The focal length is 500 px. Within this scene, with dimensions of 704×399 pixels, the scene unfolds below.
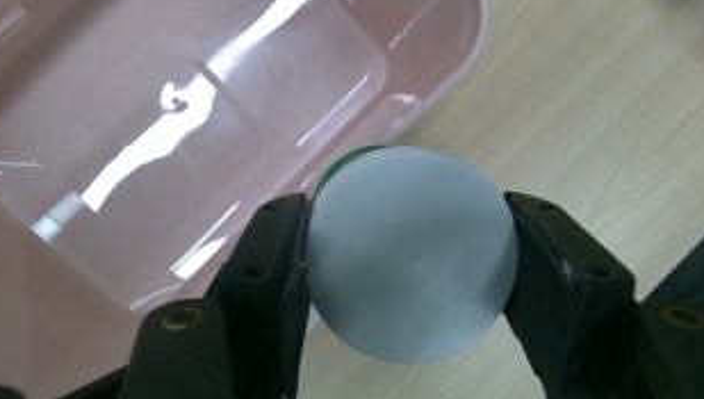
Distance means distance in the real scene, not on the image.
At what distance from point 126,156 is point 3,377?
12.3 centimetres

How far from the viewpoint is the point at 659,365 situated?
0.200 feet

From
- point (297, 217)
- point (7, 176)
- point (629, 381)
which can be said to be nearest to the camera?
point (629, 381)

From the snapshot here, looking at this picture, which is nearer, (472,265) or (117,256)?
(472,265)

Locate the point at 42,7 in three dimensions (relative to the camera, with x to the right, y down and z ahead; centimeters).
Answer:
(-15.7, -9.7, 25.0)

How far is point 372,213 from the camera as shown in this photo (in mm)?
90

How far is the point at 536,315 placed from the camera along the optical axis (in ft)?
0.275

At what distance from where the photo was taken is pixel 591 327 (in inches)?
2.86

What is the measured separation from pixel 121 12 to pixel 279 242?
230 millimetres

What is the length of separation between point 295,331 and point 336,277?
1.2 centimetres

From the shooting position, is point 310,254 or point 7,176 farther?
point 7,176

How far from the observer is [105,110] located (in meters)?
0.262

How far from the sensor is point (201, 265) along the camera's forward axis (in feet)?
0.919

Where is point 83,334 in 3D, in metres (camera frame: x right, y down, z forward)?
(-0.129, 0.065, 0.238)

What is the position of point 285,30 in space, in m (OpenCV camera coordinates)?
(-0.036, -0.093, 0.272)

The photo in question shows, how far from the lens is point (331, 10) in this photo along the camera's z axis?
274 mm

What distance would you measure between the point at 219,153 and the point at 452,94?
0.455 feet

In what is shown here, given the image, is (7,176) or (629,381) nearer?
(629,381)

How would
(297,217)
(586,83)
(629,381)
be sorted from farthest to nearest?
(586,83) → (297,217) → (629,381)

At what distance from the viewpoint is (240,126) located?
0.274 meters

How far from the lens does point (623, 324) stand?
73 millimetres

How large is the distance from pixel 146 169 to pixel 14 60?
0.275ft

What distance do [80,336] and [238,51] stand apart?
0.538 feet
